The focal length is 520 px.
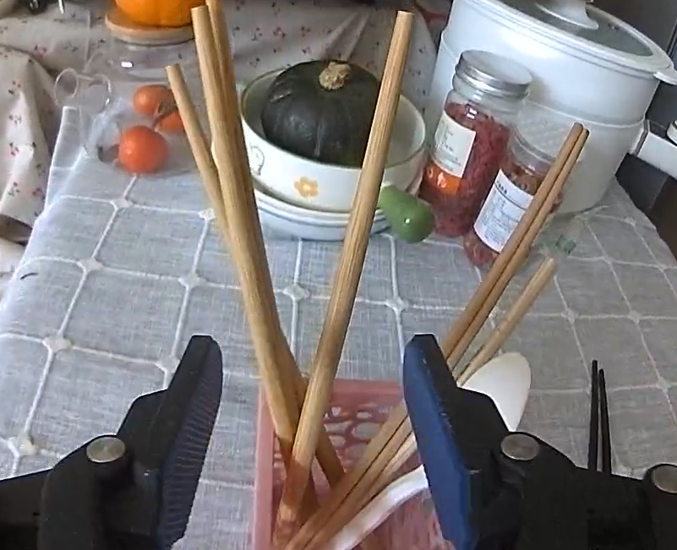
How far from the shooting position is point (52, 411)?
0.26 m

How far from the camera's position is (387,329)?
35.4 cm

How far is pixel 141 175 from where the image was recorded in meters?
0.41

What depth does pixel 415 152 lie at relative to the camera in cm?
37.9

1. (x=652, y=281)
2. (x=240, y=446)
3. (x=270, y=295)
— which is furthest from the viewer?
(x=652, y=281)

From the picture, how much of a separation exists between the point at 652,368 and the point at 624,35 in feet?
1.08

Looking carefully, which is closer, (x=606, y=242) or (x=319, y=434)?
(x=319, y=434)

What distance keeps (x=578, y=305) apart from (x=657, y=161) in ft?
0.63

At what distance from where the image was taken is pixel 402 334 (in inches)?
13.88

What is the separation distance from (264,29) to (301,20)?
5.1cm

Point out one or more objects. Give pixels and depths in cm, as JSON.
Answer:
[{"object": "table", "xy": [161, 288], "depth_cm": 33.5}]

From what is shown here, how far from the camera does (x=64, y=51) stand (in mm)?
441

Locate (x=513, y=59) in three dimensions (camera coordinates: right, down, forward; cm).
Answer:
(14.7, -17.5, 38.6)

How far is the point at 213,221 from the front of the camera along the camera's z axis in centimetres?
39.0

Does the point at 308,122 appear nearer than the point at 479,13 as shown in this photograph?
Yes

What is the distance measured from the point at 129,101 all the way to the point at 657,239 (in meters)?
0.55

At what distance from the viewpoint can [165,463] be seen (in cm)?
7.5

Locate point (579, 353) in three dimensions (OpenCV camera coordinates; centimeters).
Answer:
(18.5, 6.4, 36.7)
